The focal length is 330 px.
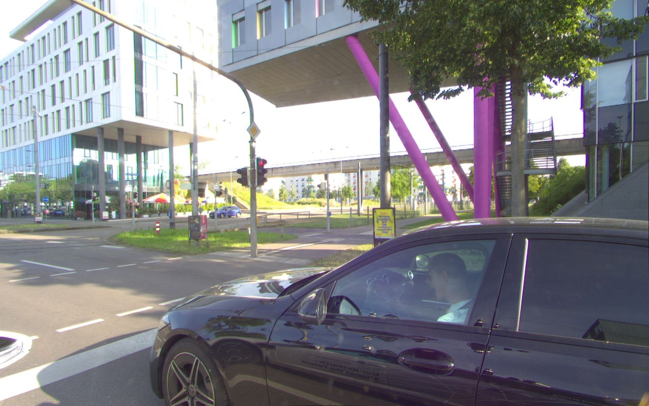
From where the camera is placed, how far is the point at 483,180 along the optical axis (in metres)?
17.5

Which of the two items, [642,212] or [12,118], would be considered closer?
[642,212]

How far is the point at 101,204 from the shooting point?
39.6 m

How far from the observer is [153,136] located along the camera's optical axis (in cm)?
4527

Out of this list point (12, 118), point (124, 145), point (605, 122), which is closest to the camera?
point (605, 122)

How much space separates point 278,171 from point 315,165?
7.04 m

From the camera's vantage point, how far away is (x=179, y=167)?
79.0m

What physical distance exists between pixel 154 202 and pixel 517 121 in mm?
53892

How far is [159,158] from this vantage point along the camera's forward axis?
172 ft

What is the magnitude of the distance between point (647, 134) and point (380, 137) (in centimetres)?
1496

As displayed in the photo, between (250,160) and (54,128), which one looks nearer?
(250,160)

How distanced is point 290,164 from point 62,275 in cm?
4469

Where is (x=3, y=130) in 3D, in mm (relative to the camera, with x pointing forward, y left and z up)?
(56428, 54705, 12838)

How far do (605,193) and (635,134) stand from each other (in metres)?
2.95

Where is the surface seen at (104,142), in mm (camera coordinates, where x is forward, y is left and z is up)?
(39781, 26378, 7611)

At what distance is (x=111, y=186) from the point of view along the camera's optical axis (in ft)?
152

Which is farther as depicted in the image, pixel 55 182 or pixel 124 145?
pixel 55 182

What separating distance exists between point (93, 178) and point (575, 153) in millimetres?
57593

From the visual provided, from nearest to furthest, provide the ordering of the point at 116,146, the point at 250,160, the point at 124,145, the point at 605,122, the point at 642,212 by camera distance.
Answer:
the point at 250,160 → the point at 642,212 → the point at 605,122 → the point at 124,145 → the point at 116,146

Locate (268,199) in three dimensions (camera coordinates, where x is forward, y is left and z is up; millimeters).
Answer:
(75197, 12674, 2095)

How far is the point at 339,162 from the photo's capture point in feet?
153

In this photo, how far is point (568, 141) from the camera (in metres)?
32.7

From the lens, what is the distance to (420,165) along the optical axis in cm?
1929
